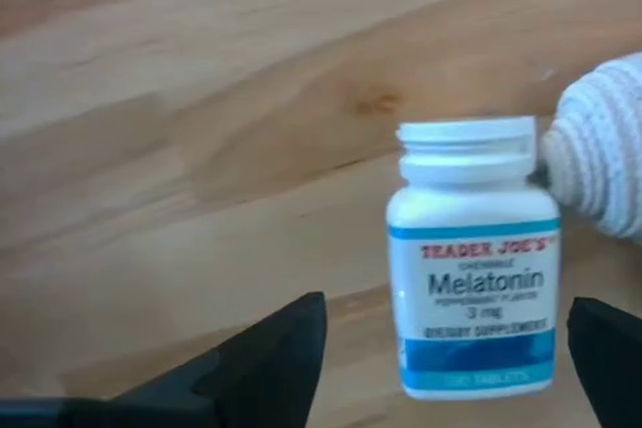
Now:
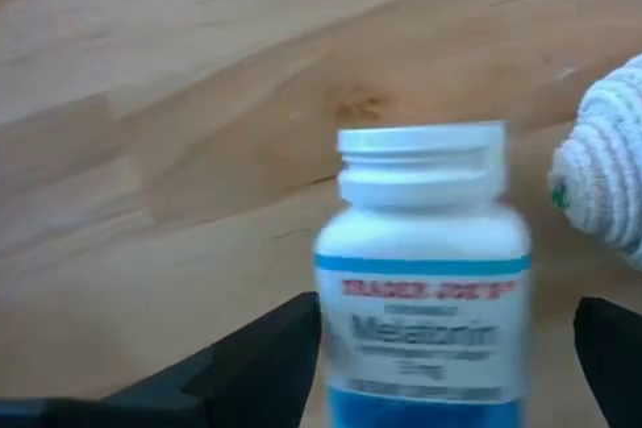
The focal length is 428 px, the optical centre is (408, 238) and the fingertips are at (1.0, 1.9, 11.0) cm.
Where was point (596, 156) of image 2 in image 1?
[571, 143]
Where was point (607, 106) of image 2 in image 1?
[579, 104]
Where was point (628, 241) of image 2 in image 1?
[596, 210]
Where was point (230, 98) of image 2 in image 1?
[265, 96]
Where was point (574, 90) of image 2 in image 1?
[553, 89]
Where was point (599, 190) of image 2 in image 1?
[573, 170]
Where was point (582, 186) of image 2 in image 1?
[561, 167]
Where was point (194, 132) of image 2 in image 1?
[231, 125]
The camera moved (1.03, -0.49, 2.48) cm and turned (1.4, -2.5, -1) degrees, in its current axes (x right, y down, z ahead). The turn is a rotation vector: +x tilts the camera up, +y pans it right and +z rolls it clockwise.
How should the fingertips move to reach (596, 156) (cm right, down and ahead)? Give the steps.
In image 1: (571, 143)
Lens distortion: small
Corrected for the turn = (571, 143) rotated by (-1.4, 2.5, 1) degrees = (593, 155)
Parallax in x = 593 − 596 = -3 px, too small to triangulate
Depth by eye ≈ 9.0 cm
Right of the camera = (x − centre x) × depth ÷ focal length = (596 − 408) × 9.0 ÷ 428 = 4.0 cm
Down from the camera = (y − centre y) × depth ÷ focal length = (156 − 238) × 9.0 ÷ 428 = -1.7 cm
Offset = (right, down, depth) − fingertips = (4.0, -1.7, 9.0) − (1.0, 1.9, 11.0) = (3.0, -3.6, -2.0) cm
Is that point where the fingertips would close? no
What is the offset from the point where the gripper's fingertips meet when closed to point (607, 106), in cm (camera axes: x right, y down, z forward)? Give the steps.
In image 1: (579, 104)
Lens distortion: small
Corrected for the turn = (579, 104) rotated by (-1.4, 2.5, 1) degrees = (602, 116)
Parallax in y = 116 − 106 = 10 px
Pixels from centre = 116 − 238 = -122 px
Depth = (focal length × move down − pixels from centre × move ahead) ÷ parallax = (428 × (-0.49) − (-122) × 2.48) ÷ 10 = (-209.72 − (-302.56)) ÷ 10 = 92.84 ÷ 10 = 9.3 cm
Right of the camera = (x − centre x) × depth ÷ focal length = (607 − 408) × 9.3 ÷ 428 = 4.3 cm
Down from the camera = (y − centre y) × depth ÷ focal length = (106 − 238) × 9.3 ÷ 428 = -2.9 cm
Offset = (right, down, depth) − fingertips = (4.3, -2.9, 9.3) − (1.0, 1.9, 11.0) = (3.3, -4.8, -1.7) cm
Is that point where the fingertips would close? no
